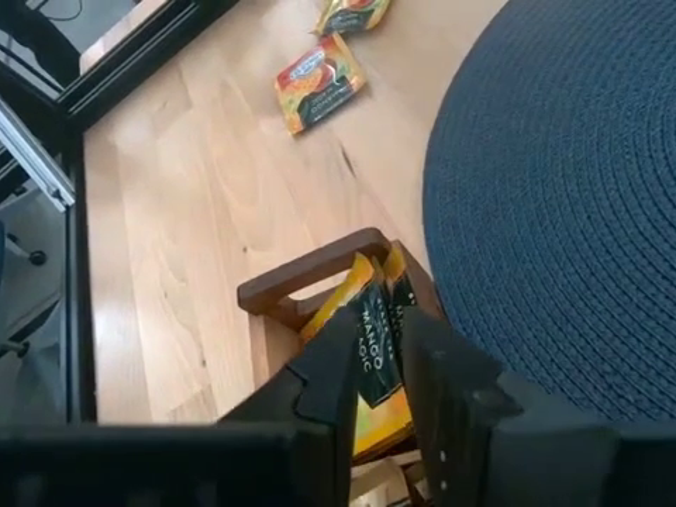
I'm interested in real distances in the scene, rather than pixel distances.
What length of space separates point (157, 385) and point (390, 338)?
7.59 inches

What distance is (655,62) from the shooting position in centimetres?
21.8

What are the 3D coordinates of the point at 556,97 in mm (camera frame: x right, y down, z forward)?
(115, -82, 237)

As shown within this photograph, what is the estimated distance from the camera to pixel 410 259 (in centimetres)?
19.0

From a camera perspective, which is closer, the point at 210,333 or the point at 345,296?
the point at 345,296

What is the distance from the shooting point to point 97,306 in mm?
353

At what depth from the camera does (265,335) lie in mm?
196

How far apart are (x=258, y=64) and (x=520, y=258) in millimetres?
293

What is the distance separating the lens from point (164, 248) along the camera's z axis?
0.344 m

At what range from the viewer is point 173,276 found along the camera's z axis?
0.324 m

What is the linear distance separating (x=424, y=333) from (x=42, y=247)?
231.1 cm

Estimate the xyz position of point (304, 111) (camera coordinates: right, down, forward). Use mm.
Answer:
(-24, -103, 331)

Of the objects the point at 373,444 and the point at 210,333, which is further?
the point at 210,333

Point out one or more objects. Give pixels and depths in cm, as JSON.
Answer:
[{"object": "orange-yellow packet", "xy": [380, 317], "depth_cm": 15.9}]

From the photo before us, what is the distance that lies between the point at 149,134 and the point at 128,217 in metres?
0.093

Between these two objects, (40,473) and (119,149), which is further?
(119,149)

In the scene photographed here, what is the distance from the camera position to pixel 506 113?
248 mm

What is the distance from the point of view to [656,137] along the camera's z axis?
7.98 inches
